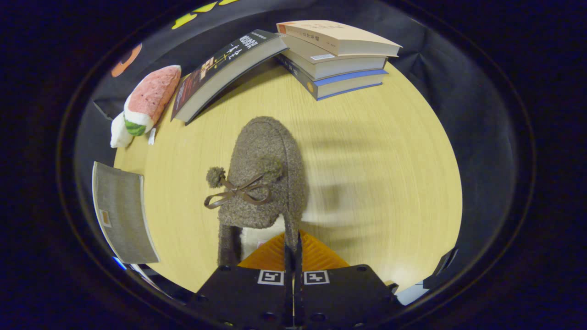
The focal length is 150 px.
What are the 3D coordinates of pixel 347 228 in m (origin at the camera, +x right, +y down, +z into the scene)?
(0.061, 0.085, 0.161)

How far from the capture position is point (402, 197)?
0.167 m

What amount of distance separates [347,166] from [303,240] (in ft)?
0.392

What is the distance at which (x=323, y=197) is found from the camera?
176mm

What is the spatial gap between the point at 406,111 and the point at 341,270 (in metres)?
0.305

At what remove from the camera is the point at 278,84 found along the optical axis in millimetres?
242

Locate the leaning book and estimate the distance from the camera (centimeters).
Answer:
(220, 75), 17.1 centimeters

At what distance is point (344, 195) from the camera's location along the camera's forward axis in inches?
6.91

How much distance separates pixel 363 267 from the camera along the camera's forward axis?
2.39 inches

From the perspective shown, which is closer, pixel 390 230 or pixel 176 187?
pixel 390 230

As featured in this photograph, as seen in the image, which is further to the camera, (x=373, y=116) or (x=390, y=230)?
(x=373, y=116)

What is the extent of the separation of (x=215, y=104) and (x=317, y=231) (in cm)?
31.7

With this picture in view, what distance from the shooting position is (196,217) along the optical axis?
0.575ft

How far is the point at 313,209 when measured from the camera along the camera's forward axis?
172 millimetres

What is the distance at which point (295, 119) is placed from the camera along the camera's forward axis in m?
0.214

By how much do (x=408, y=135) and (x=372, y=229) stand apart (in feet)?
0.609

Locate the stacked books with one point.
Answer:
[337, 57]

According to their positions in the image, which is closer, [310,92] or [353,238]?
[353,238]

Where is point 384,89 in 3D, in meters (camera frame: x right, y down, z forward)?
(0.182, -0.188, 0.224)
